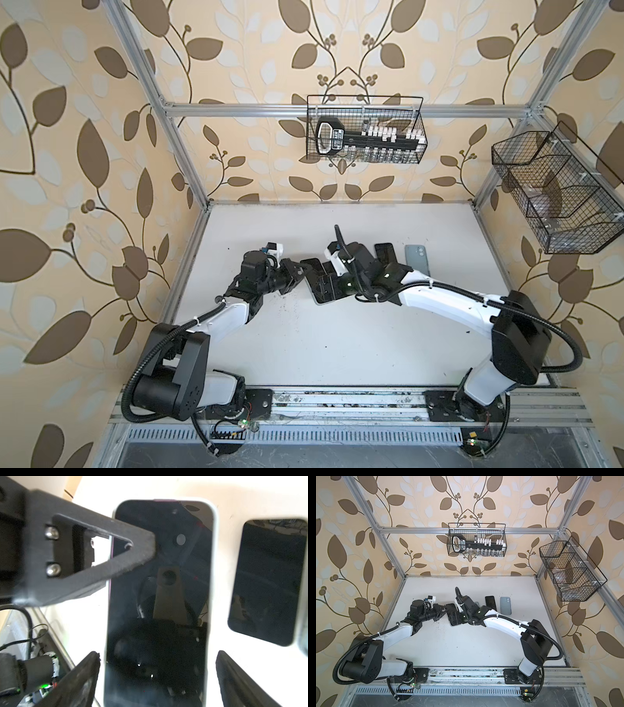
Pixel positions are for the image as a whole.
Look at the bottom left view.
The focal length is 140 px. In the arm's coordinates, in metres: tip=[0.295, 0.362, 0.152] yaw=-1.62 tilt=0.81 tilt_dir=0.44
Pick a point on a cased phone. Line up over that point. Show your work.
Cased phone: pixel (159, 585)
Spot straight below the gripper: (157, 658)
Gap right in the picture ≈ 0.006 m
Gap up in the picture ≈ 0.044 m
Picture right, in the arm's axes = (cos(yaw), sin(yaw)) = (cos(-1.62), sin(-1.62)) = (-0.049, -0.999)
Picture up, in the arm's axes = (-sin(yaw), cos(yaw)) = (0.999, -0.049)
Move = gap right × picture right + gap up × picture up = 0.006 × (-0.049, -0.999) + 0.044 × (0.999, -0.049) = (0.044, -0.008) m
Goal = tip + move = (0.295, 0.362) + (0.044, -0.008) = (0.339, 0.354) m
Length of the move = √(0.044² + (-0.008)²) = 0.045 m
Lined up before moving (within 0.02 m)? 0.045 ≥ 0.02, so no
